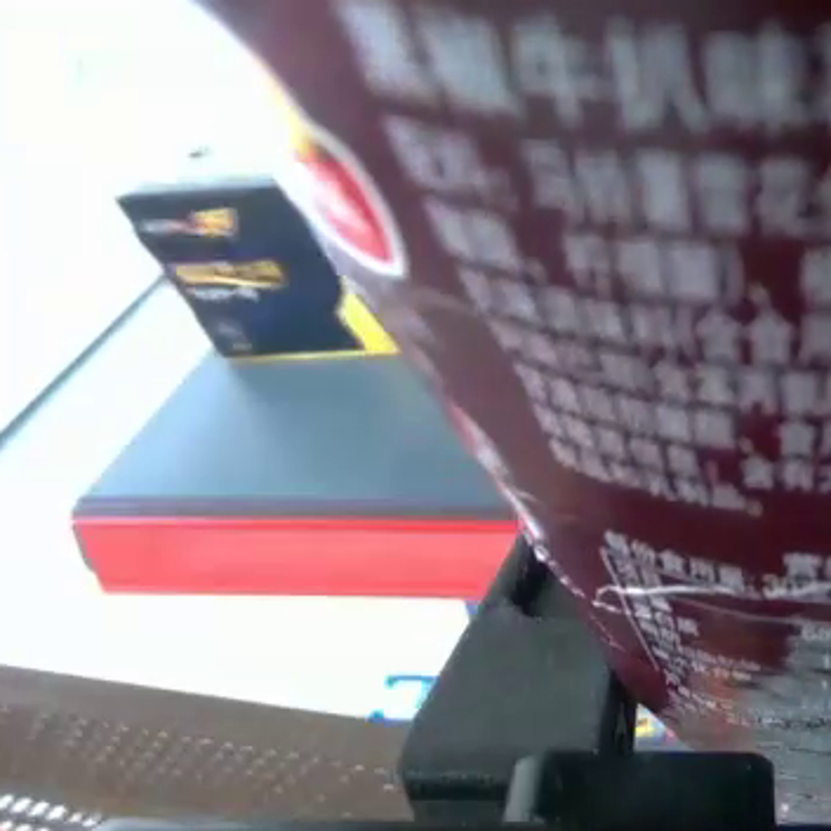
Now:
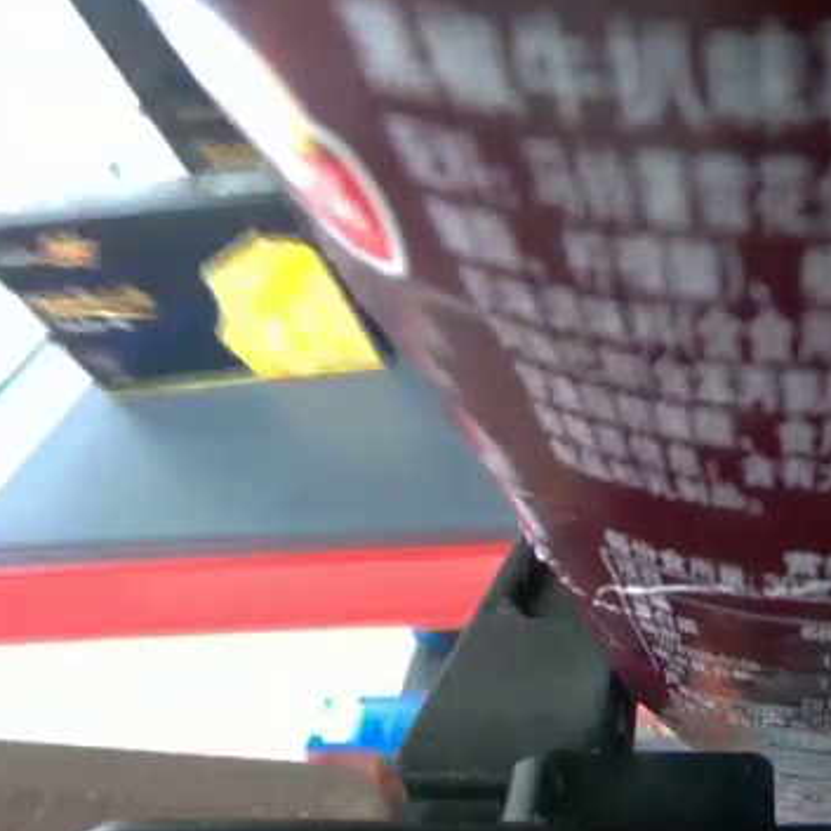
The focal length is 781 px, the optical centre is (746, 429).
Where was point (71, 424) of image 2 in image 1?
[192, 387]
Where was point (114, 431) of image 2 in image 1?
[230, 396]
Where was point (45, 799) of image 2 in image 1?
[159, 737]
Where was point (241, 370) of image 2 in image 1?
[353, 344]
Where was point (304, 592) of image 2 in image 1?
[408, 557]
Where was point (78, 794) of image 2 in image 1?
[185, 736]
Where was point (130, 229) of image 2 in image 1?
[268, 202]
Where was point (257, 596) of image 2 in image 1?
[362, 558]
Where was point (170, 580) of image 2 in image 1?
[283, 537]
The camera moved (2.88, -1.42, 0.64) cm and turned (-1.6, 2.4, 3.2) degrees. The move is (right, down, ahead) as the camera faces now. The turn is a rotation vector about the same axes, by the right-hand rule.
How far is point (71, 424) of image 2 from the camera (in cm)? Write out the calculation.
Same point in image 1: (192, 387)
Lens distortion: too large to triangulate
Estimated depth ≈ 39.0 cm
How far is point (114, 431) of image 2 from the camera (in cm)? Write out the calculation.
Same point in image 1: (230, 396)
Lens distortion: too large to triangulate
Estimated depth ≈ 38.5 cm
